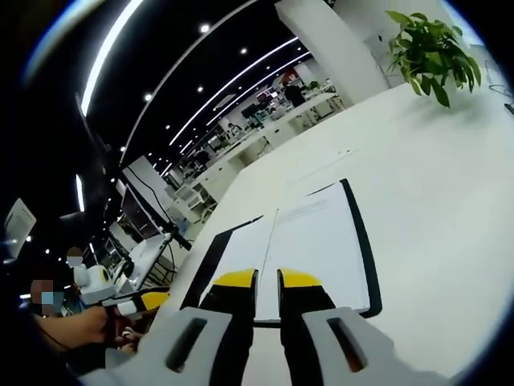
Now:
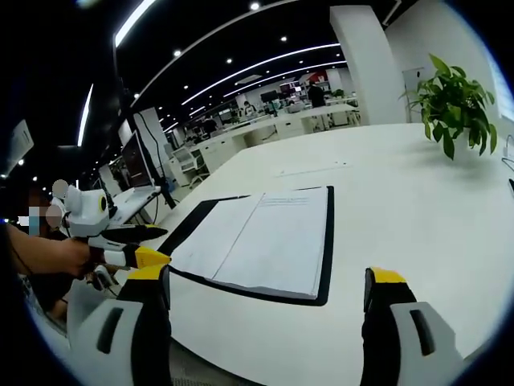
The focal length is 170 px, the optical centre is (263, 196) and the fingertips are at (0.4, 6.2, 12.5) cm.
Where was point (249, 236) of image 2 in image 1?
[276, 261]
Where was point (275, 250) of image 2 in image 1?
[309, 268]
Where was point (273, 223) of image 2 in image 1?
[297, 238]
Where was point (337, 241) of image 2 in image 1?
[372, 237]
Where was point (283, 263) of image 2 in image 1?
[323, 280]
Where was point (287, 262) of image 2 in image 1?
[327, 278]
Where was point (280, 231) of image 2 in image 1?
[308, 245]
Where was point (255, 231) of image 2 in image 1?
[281, 253]
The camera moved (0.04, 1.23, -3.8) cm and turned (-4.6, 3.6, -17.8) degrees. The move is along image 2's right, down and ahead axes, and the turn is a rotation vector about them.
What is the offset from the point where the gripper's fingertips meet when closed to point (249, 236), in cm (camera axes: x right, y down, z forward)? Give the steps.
In image 1: (276, 261)
Lens distortion: small
With the camera's turn undone = (276, 261) rotated by (4.6, -3.6, 17.8) degrees = (247, 245)
Shift in y = 245 - 236 = 9 px, too small to triangulate
Estimated depth ≈ 35.5 cm
Right of the camera ≈ -3.1 cm
Down from the camera ≈ 8.5 cm
Offset = (right, down, depth) - fingertips = (-3.1, 8.5, 35.5) - (0.4, 6.2, 12.5) = (-3.5, 2.3, 23.0) cm
Between the fingers? no
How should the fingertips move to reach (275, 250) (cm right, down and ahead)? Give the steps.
In image 1: (309, 268)
Lens distortion: too large to triangulate
Estimated depth ≈ 29.5 cm
Right of the camera ≈ 2.2 cm
Down from the camera ≈ 9.7 cm
Offset = (right, down, depth) - fingertips = (2.2, 9.7, 29.5) - (0.4, 6.2, 12.5) = (1.8, 3.5, 17.0) cm
Between the fingers? no
